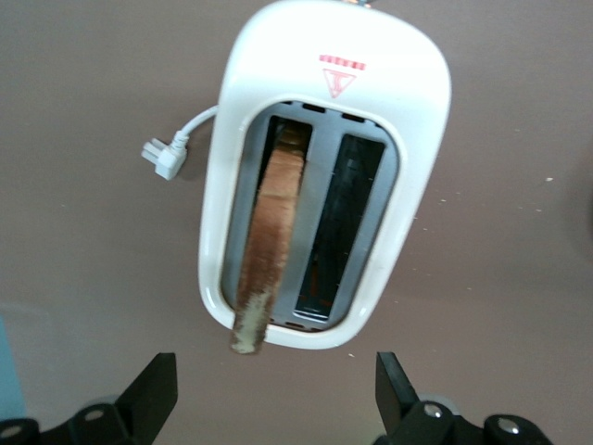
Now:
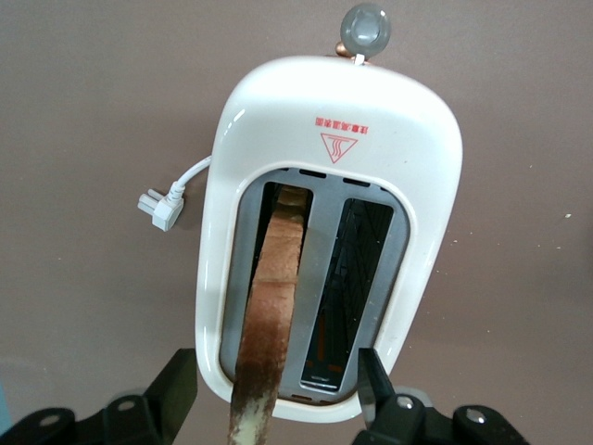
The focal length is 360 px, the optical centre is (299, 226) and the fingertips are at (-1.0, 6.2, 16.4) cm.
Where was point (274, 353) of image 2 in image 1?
[275, 253]
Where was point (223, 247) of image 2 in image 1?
[229, 174]
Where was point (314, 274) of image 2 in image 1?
[312, 202]
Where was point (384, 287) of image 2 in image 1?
[374, 220]
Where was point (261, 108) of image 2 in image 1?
[270, 42]
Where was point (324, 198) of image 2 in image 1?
[323, 133]
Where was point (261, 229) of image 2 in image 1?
[264, 162]
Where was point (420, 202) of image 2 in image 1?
[410, 137]
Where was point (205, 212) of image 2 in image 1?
[213, 142]
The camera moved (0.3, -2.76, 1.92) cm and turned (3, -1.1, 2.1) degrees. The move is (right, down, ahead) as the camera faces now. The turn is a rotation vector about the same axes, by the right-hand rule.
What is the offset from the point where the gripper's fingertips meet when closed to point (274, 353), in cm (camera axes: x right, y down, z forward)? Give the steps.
Match in image 1: (275, 253)
Lens distortion: small
Corrected for the turn = (275, 253) rotated by (-3, 1.1, -2.1) degrees = (283, 273)
Shift in y = 273 − 353 = -80 px
Pixels from centre = 273 − 226 = 47 px
Depth = (focal length × move down − pixels from centre × move ahead) ÷ shift = (360 × (-2.76) − 47 × 1.92) ÷ (-80) = (-993.6 − 90.24) ÷ (-80) = -1083.84 ÷ (-80) = 13.5 cm
Right of the camera = (x − centre x) × depth ÷ focal length = (274 − 299) × 13.5 ÷ 360 = -0.9 cm
Down from the camera = (y − centre y) × depth ÷ focal length = (353 − 226) × 13.5 ÷ 360 = 4.8 cm
From the fingertips = (right, down, depth) − fingertips = (-0.9, 4.8, 13.5) − (-1.0, 6.2, 16.4) = (0.1, -1.4, -2.9) cm
Between the fingers? maybe
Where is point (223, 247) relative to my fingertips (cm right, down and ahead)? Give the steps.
Match in image 1: (229, 174)
Lens distortion: small
Corrected for the turn = (229, 174) rotated by (-3, 1.1, -2.1) degrees = (235, 196)
Shift in y = 196 − 247 = -51 px
Pixels from centre = 196 − 226 = -30 px
Depth = (focal length × move down − pixels from centre × move ahead) ÷ shift = (360 × (-2.76) − (-30) × 1.92) ÷ (-51) = (-993.6 − (-57.6)) ÷ (-51) = -936 ÷ (-51) = 18.4 cm
Right of the camera = (x − centre x) × depth ÷ focal length = (223 − 299) × 18.4 ÷ 360 = -3.9 cm
Down from the camera = (y − centre y) × depth ÷ focal length = (247 − 226) × 18.4 ÷ 360 = 1.1 cm
From the fingertips = (right, down, depth) − fingertips = (-3.9, 1.1, 18.4) − (-1.0, 6.2, 16.4) = (-2.9, -5.1, 2.0) cm
Between the fingers? no
